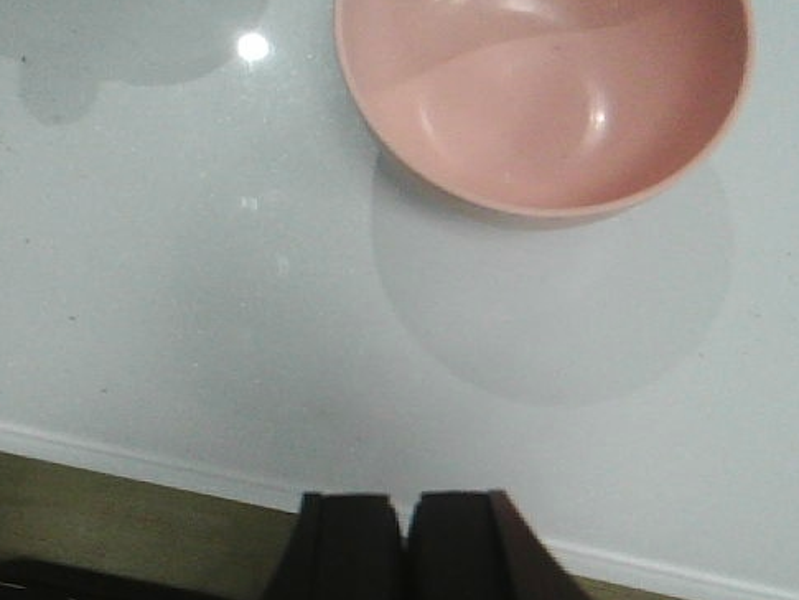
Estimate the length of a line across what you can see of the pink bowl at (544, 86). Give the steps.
Real size ~ 12.2 cm
Edge pixels: (350, 87), (743, 87)
Apparent size = 743 - 350 = 393 px
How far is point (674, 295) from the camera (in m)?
0.296
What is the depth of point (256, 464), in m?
0.275
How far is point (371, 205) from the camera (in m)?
0.302
